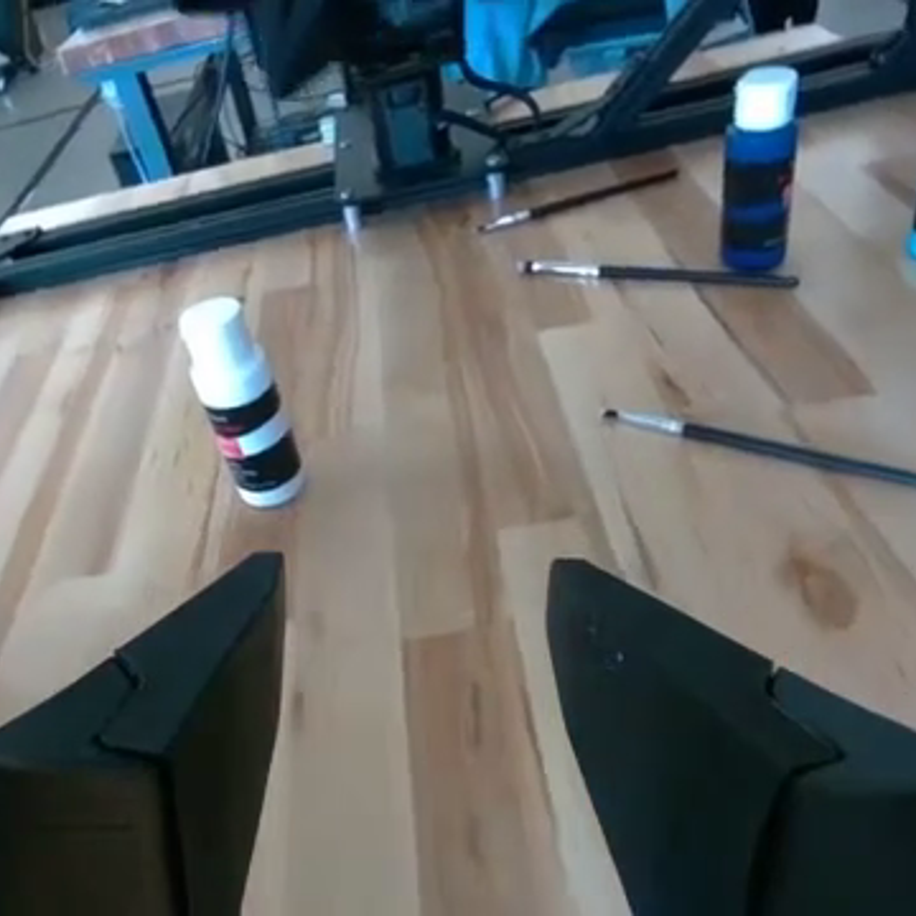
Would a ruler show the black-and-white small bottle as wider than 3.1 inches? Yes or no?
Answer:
No.
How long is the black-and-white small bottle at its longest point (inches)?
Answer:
4.0 inches.
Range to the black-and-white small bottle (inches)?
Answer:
14.1 inches.
